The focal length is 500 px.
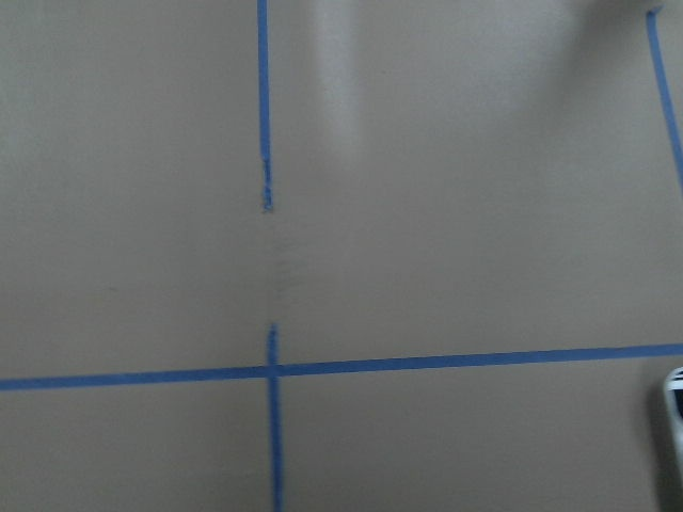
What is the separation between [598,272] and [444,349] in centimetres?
15.9

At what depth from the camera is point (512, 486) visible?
0.41 metres

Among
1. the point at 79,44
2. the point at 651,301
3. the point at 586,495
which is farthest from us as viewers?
the point at 79,44

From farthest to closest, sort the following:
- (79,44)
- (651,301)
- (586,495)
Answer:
(79,44)
(651,301)
(586,495)

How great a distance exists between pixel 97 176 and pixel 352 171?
0.806 feet

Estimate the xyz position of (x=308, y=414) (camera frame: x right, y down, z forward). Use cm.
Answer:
(-2.8, 13.6, 42.9)

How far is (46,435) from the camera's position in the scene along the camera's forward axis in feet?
1.40

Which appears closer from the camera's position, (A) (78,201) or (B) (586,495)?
(B) (586,495)

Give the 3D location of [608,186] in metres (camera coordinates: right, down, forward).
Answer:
(0.254, -0.068, 0.470)

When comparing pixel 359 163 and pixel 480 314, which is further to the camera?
pixel 359 163

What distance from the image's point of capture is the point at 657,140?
47.9 centimetres

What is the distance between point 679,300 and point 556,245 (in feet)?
0.39

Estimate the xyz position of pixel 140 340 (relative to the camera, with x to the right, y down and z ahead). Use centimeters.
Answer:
(-18.0, 7.4, 44.4)

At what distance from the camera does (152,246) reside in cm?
46.2

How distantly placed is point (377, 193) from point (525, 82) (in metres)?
0.19

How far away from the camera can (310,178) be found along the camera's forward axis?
47.4 cm

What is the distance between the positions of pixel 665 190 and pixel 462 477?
32.7 centimetres

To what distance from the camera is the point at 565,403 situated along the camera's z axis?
1.406ft

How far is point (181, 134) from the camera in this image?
0.48 meters

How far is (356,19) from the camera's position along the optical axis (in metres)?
0.51

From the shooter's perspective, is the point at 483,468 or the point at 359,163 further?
the point at 359,163

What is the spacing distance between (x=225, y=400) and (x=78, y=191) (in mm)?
245

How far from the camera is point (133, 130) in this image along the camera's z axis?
0.49m
